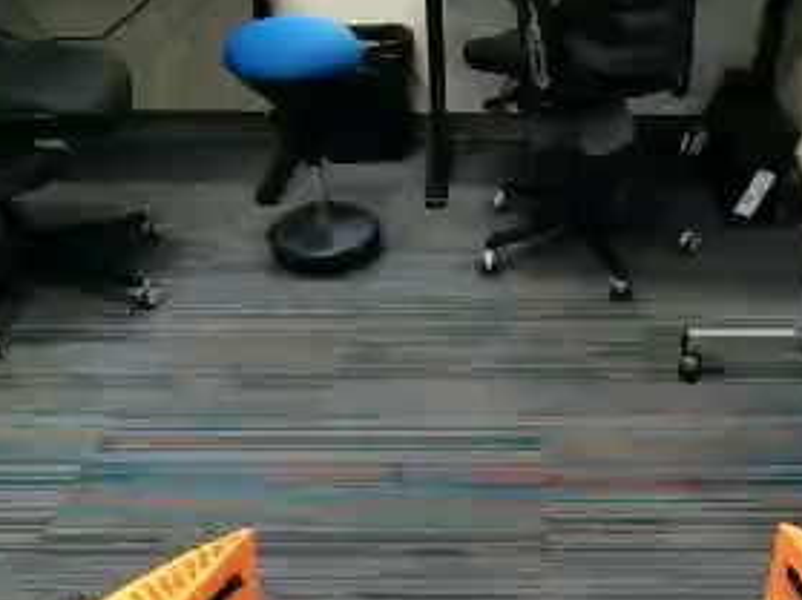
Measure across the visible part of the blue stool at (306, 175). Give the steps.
Real span ≈ 62.6 cm
Edge pixels: (288, 15), (317, 274)
Apparent span = sqrt((317 - 288)^2 + (274 - 15)^2) = 261 px
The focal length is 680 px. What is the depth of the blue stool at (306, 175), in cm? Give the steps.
Distance = focal length * real span / apparent span = 680 * 62.6 / 261 = 163.1 cm
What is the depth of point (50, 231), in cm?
183.5
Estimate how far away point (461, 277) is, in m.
1.898
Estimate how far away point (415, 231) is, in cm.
210.7
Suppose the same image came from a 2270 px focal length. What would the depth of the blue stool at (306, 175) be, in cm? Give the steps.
Distance = focal length * real span / apparent span = 2270 * 62.6 / 261 = 544.5 cm
